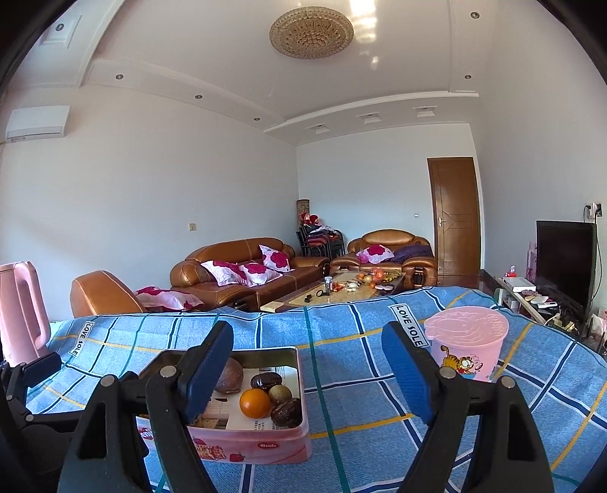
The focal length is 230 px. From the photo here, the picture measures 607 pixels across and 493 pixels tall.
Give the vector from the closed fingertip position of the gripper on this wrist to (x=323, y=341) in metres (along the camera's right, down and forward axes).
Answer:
(0.024, 0.081, 0.200)

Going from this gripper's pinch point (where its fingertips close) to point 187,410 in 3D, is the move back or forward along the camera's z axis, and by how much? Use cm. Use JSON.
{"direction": "back", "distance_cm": 7.0}

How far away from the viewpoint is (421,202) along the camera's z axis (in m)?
3.684

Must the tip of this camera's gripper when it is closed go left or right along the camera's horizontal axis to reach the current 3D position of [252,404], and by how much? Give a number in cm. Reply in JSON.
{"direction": "left", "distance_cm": 5.6}

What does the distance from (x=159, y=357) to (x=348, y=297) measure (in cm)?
146.7

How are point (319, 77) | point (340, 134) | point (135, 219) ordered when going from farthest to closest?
point (340, 134) > point (319, 77) > point (135, 219)

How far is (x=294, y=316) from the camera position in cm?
36.9

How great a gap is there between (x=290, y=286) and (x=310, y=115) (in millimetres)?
2802

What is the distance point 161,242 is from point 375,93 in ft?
11.609

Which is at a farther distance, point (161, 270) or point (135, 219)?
point (161, 270)

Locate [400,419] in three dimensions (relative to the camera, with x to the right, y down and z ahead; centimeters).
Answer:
(9.7, 16.3, 18.5)

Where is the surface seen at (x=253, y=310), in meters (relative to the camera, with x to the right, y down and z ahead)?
(-0.489, 0.451, 2.089)

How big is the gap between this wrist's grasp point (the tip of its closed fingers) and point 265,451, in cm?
12.6

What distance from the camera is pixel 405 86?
2415 mm

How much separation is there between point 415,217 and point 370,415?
413.3cm

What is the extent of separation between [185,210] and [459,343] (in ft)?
9.613

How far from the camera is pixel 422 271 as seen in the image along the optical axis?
2826mm

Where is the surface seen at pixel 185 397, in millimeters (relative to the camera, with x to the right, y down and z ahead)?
(-42, 47, 63)

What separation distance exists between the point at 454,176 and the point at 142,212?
15.421 feet

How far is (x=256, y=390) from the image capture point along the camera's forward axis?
22.2cm

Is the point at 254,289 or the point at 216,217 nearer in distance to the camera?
the point at 254,289

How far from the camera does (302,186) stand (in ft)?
15.300

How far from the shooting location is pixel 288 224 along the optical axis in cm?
431.9

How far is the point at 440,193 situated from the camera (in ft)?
11.535

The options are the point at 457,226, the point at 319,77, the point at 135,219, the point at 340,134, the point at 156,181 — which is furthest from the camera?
the point at 340,134

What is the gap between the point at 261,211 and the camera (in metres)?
3.735

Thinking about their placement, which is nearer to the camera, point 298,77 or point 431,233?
point 298,77
